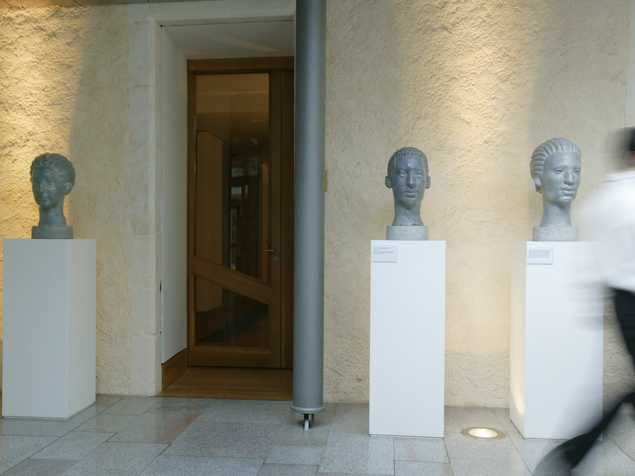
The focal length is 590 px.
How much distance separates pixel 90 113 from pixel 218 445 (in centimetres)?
273

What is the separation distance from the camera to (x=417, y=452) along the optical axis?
3.34 m

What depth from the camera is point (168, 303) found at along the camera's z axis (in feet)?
15.8

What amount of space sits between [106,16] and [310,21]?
72.1 inches

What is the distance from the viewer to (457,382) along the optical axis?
170 inches

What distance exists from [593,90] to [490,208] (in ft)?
3.59

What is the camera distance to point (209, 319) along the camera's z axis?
5.39 meters

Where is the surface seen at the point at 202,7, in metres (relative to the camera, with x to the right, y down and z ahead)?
(-0.87, -1.75, 4.49)

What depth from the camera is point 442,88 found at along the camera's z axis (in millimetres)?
4326

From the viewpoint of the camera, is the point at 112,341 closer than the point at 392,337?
No

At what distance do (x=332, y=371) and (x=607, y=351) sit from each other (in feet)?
6.41

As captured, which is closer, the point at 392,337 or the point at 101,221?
the point at 392,337

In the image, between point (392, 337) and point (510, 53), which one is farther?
point (510, 53)

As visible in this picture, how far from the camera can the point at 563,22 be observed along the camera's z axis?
4245 mm

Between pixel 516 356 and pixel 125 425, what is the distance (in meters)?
2.54

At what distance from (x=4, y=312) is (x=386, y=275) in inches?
99.6

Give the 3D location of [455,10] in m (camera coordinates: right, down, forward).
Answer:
(1.00, -1.65, 4.32)

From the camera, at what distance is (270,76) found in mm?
5322

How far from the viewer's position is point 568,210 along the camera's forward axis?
364cm

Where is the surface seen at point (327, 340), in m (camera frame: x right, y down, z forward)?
(0.08, 0.76, 4.42)

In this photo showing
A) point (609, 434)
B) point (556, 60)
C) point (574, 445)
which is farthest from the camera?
point (556, 60)

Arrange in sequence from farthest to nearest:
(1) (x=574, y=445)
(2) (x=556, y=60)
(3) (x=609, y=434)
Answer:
(2) (x=556, y=60) > (3) (x=609, y=434) > (1) (x=574, y=445)

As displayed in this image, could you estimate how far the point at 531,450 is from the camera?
337 centimetres
